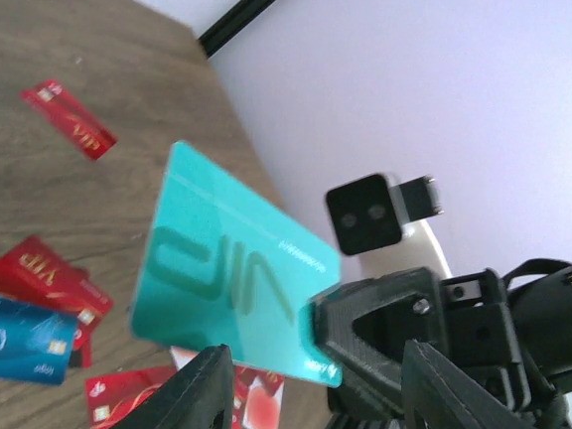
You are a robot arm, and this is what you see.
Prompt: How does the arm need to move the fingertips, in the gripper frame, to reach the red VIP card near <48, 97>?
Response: 27.1 cm to the left, 2.6 cm up, 33.4 cm forward

